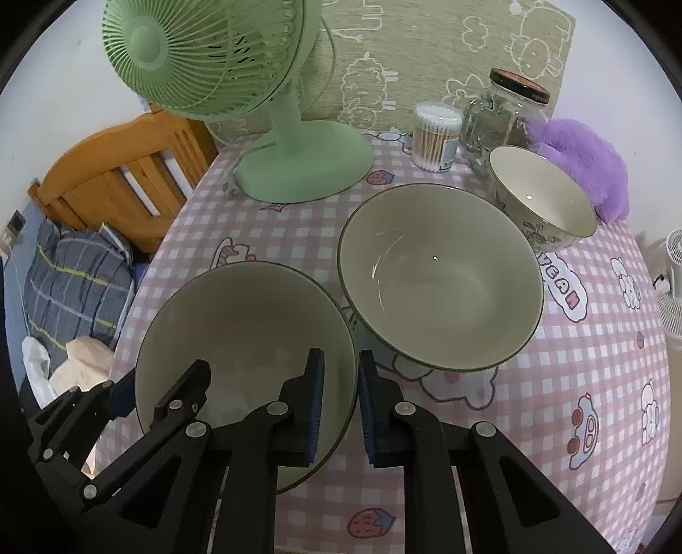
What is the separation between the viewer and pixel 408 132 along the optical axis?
1.089ft

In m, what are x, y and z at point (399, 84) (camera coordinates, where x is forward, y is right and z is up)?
(0.266, 0.082, 0.281)

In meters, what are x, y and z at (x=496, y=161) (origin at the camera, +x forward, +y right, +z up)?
(0.192, 0.148, 0.123)

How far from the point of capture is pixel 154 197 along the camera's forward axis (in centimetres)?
47.7

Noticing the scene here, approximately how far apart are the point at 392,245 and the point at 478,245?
0.206 feet

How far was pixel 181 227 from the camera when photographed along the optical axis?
264 mm

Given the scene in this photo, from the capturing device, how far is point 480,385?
16.5 cm

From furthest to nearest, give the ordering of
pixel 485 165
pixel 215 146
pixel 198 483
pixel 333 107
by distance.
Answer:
pixel 215 146 > pixel 333 107 > pixel 485 165 > pixel 198 483

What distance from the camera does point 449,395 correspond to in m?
0.165

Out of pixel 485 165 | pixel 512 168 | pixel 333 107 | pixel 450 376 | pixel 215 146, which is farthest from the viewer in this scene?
pixel 215 146

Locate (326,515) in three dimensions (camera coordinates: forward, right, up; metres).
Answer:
(0.130, -0.008, -0.151)

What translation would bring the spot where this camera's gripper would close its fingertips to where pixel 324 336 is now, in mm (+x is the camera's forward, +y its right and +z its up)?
(0, -8, 14)

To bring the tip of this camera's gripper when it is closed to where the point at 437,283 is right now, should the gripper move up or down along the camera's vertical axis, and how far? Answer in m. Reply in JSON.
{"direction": "up", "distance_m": 0.043}

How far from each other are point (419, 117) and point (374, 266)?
196mm

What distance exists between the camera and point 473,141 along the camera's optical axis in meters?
0.231

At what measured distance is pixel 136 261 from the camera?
663 millimetres

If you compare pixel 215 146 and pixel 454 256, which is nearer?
pixel 454 256

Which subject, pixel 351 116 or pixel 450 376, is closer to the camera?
pixel 450 376

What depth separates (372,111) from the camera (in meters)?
0.314

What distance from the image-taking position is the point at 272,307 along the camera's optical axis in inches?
5.68

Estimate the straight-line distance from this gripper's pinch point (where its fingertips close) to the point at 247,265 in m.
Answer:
0.074

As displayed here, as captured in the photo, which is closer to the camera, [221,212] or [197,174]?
[221,212]

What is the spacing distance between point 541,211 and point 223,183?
377mm

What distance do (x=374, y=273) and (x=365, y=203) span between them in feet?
0.149

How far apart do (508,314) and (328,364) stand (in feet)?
0.373

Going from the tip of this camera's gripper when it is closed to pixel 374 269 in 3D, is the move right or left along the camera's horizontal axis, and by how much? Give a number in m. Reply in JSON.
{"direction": "right", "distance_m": 0.021}

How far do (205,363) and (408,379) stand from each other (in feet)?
0.439
